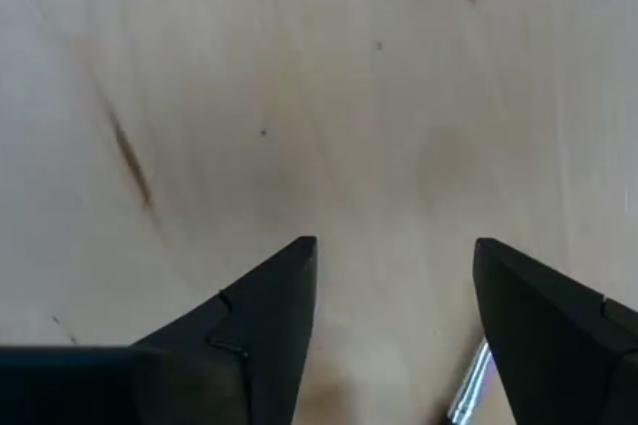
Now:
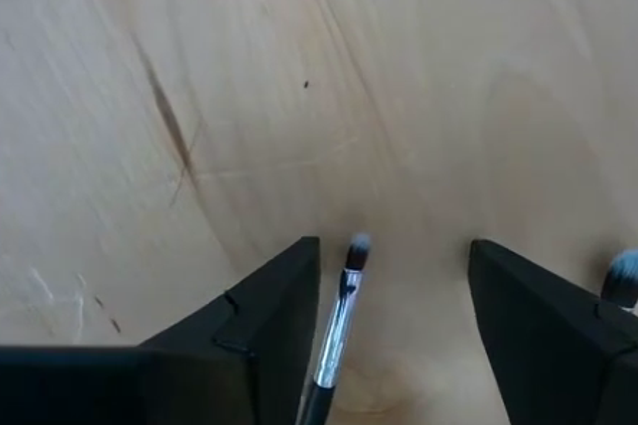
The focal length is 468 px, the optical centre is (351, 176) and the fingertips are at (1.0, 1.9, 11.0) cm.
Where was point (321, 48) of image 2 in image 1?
[280, 103]
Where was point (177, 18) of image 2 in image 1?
[140, 65]
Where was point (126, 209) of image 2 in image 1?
[88, 241]
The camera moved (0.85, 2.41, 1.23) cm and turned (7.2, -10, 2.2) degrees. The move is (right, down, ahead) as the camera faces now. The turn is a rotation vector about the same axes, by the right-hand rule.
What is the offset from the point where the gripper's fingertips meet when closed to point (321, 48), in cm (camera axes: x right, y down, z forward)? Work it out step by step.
Same point in image 1: (280, 103)
Lens distortion: small
With the camera's turn undone = (280, 103) rotated by (-7.2, 10, -2.2) degrees = (361, 164)
Disparity in y = 164 − 48 = 116 px
Pixels from centre = 164 − 176 = -12 px
Depth = (focal length × move down − pixels from centre × move ahead) / disparity = (468 × 2.41 − (-12) × 1.23) / 116 = (1127.88 − (-14.76)) / 116 = 1142.64 / 116 = 9.9 cm
Right of the camera = (x − centre x) × depth / focal length = (321 − 351) × 9.9 / 468 = -0.6 cm
Down from the camera = (y − centre y) × depth / focal length = (48 − 176) × 9.9 / 468 = -2.7 cm
Offset = (right, down, depth) − fingertips = (-0.6, -2.7, 9.9) − (1.0, 1.9, 11.0) = (-1.6, -4.6, -1.1) cm
Between the fingers? no
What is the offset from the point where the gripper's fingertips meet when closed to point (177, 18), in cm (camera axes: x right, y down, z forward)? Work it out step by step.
Same point in image 1: (140, 65)
Lens distortion: small
With the camera's turn undone = (140, 65) rotated by (-7.2, 10, -2.2) degrees = (232, 136)
Disparity in y = 136 − 18 = 118 px
Pixels from centre = 136 − 176 = -40 px
Depth = (focal length × move down − pixels from centre × move ahead) / disparity = (468 × 2.41 − (-40) × 1.23) / 118 = (1127.88 − (-49.2)) / 118 = 1177.08 / 118 = 10.0 cm
Right of the camera = (x − centre x) × depth / focal length = (177 − 351) × 10.0 / 468 = -3.7 cm
Down from the camera = (y − centre y) × depth / focal length = (18 − 176) × 10.0 / 468 = -3.4 cm
Offset = (right, down, depth) − fingertips = (-3.7, -3.4, 10.0) − (1.0, 1.9, 11.0) = (-4.7, -5.3, -1.0) cm
Between the fingers? no
